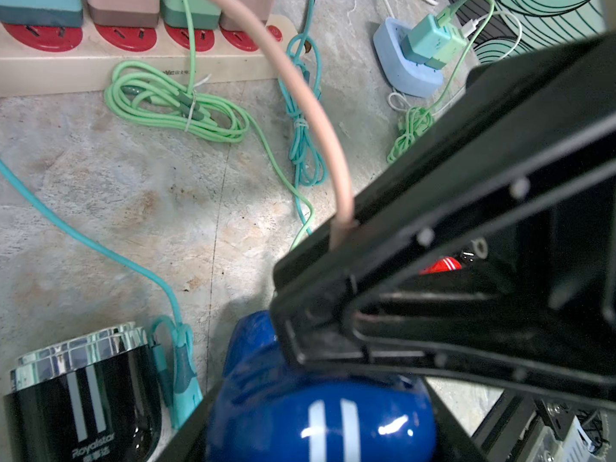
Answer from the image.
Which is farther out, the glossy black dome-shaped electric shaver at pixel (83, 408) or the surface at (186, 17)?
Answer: The surface at (186, 17).
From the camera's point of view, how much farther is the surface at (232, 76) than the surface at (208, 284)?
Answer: ~4.8 cm.
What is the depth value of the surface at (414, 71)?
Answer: ~34.5 cm.
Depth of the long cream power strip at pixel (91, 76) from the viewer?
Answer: ~19.4 cm.
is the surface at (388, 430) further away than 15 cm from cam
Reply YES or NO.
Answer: NO.
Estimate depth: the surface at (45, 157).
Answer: ~18.0 cm.
